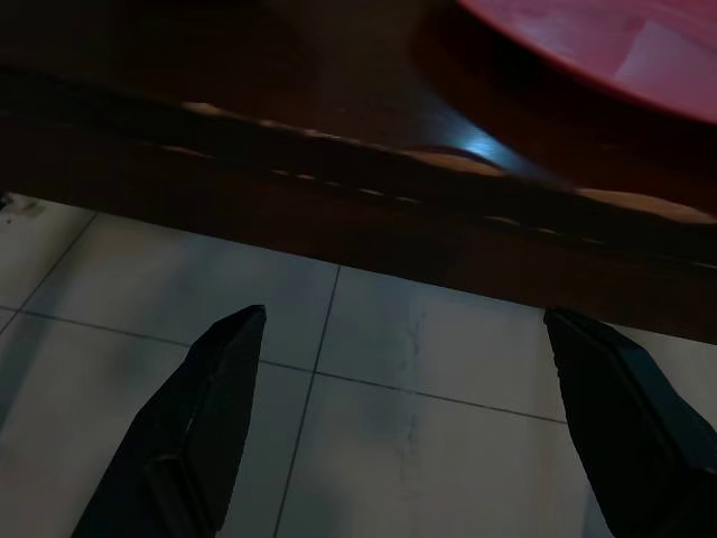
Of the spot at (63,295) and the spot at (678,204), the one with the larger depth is the spot at (63,295).
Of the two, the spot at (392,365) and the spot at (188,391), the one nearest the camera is the spot at (188,391).
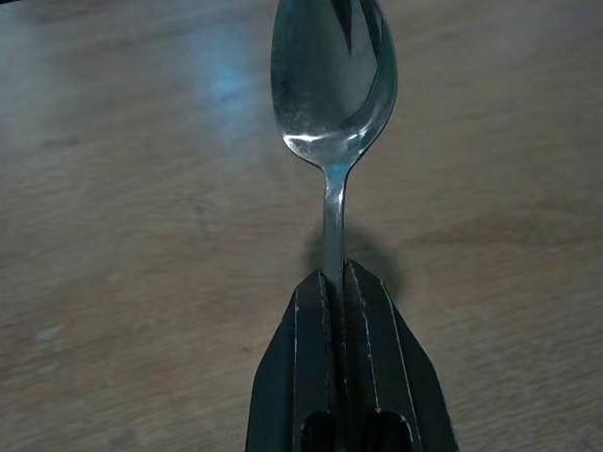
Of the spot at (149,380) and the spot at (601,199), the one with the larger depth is the spot at (601,199).
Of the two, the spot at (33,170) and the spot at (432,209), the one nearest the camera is the spot at (432,209).
